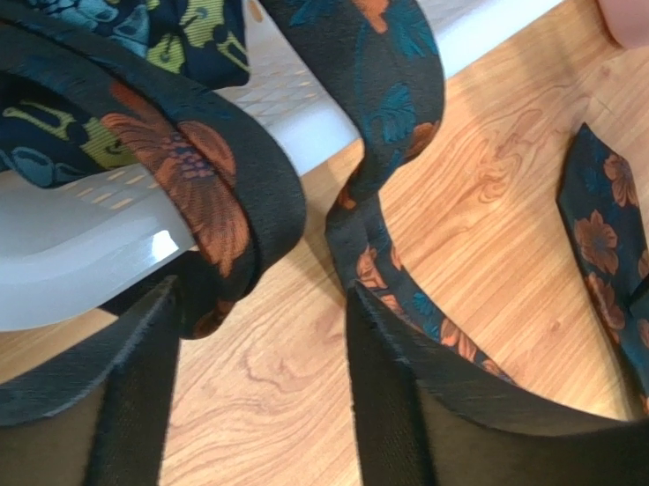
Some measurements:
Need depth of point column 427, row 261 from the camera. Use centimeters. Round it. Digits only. 31
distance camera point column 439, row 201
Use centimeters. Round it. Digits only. 32
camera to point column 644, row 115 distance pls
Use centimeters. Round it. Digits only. 44
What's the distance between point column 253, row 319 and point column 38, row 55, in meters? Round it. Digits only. 0.15
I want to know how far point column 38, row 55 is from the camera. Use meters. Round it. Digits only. 0.14
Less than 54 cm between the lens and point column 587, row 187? yes
